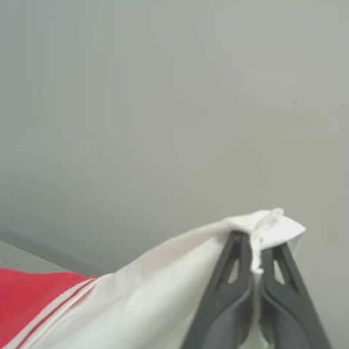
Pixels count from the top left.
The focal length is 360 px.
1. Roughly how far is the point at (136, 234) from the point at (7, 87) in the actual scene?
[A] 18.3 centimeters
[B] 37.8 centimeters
[B]
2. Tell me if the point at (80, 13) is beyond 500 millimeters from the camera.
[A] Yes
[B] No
[A]
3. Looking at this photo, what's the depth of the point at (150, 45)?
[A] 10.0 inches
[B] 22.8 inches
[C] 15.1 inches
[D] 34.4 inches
[B]
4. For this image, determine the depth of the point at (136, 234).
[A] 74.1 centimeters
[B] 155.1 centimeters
[A]
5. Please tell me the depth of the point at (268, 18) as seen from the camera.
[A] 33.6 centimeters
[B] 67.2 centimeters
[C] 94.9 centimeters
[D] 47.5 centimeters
[D]
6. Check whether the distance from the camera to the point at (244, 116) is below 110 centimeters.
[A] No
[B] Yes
[B]
